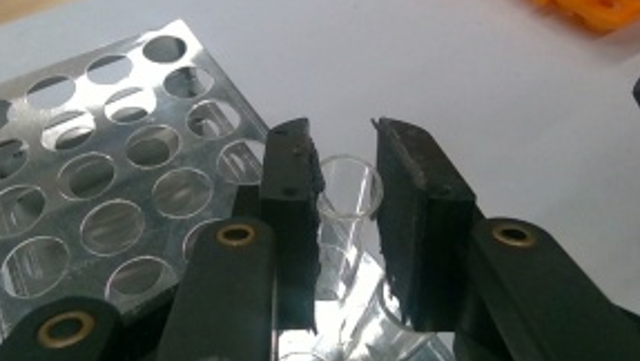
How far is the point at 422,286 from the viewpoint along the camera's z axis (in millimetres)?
86

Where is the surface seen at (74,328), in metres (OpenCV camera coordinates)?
(-0.031, 0.019, 0.060)

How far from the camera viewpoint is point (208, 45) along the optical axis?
0.308m

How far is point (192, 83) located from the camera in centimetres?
18.5

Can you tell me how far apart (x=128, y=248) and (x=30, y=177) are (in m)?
0.047

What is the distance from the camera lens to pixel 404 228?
0.290ft

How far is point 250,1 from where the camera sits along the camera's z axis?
33.8 centimetres

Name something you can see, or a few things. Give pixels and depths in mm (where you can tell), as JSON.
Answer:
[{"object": "metal rack", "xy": [90, 197], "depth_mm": 151}, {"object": "clear glass tube", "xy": [348, 190]}]

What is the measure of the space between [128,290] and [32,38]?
0.829 ft

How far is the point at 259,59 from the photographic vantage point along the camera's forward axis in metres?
0.303

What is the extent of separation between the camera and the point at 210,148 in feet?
0.542

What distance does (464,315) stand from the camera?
8.4 cm

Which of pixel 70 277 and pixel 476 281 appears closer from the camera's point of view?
pixel 476 281

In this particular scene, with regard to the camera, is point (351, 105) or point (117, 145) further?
point (351, 105)

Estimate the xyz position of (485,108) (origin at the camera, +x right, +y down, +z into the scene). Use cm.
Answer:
(9.6, -4.3, 28.5)

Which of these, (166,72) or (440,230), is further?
(166,72)

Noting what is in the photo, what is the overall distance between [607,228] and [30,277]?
0.245 metres

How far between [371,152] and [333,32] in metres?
0.104
